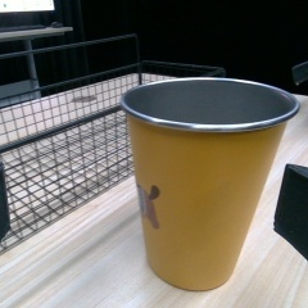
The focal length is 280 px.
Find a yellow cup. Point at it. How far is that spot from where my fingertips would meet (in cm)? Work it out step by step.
Where the fingertips would meet: pixel (140, 172), depth ~ 11.4 cm
Yellow cup: pixel (207, 180), depth ~ 12.0 cm
Forward = object depth - fingertip depth = 12.0 - 11.4 = 0.6 cm
Right of the fingertips ~ 2.9 cm
Down from the fingertips ~ 0.4 cm
Straight-line distance = sqrt(forward**2 + right**2 + down**2) = sqrt(0.6**2 + 2.9**2 + 0.4**2) = 3.0 cm
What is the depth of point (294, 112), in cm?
11.5
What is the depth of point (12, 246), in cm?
21.1
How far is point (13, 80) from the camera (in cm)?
219.3
